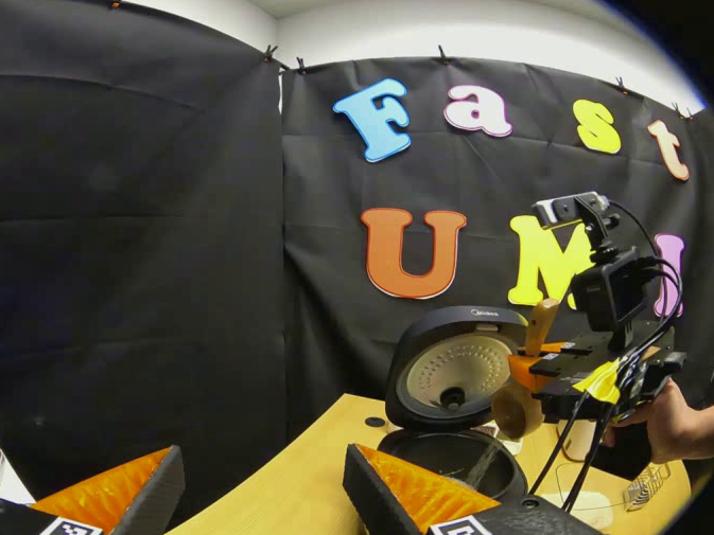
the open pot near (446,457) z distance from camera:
46.6 centimeters
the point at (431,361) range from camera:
44.2 centimeters
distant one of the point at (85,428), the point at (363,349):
the point at (363,349)
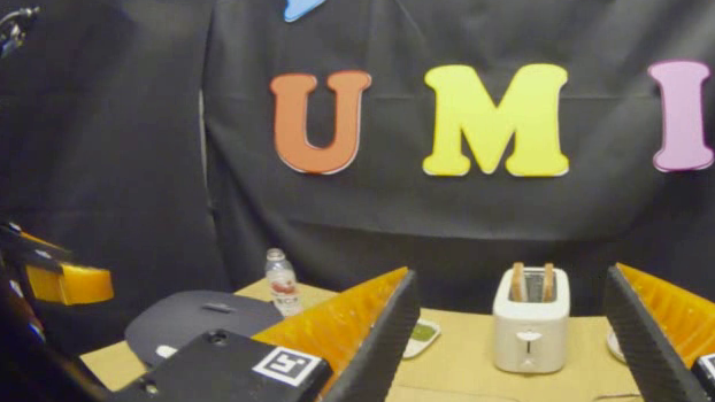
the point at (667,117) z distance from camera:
63.3 centimeters
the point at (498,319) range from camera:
54.5 centimeters
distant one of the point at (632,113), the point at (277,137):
the point at (277,137)
